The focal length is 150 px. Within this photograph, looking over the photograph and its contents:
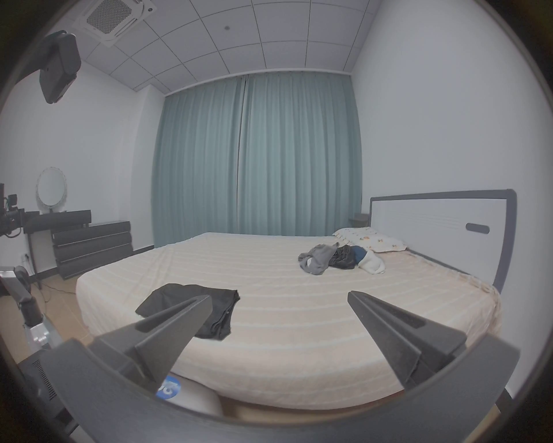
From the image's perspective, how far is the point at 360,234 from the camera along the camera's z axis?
1.18 m

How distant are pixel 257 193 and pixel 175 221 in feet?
4.62

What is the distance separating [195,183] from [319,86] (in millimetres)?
2372

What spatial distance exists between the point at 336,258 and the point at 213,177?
1892mm

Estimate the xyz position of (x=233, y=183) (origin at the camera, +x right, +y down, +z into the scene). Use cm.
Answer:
(-58.0, -51.9, 195.6)

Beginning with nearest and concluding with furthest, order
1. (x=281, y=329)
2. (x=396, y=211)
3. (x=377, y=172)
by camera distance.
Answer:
(x=281, y=329)
(x=396, y=211)
(x=377, y=172)

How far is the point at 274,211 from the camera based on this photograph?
6.373 ft

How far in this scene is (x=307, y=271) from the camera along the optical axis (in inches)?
28.72

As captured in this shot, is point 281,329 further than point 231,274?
No

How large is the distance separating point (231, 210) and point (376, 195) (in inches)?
71.70

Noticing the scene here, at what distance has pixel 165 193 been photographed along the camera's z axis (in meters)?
2.08

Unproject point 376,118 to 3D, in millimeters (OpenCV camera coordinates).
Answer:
(1154, -1176, 1295)

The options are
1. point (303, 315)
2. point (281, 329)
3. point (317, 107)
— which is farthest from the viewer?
point (317, 107)

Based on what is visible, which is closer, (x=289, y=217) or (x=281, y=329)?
(x=281, y=329)

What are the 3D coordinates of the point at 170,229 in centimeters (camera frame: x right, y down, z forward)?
(-172.1, 12.7, 211.9)

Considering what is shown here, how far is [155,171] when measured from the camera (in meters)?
2.06

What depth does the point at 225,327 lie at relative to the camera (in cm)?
34.2

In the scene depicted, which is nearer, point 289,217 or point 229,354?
point 229,354

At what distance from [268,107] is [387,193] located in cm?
189.5

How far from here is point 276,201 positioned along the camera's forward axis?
6.326 ft

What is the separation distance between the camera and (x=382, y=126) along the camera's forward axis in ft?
4.05

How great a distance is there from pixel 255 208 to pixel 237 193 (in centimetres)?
32.9

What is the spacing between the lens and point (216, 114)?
6.155 feet
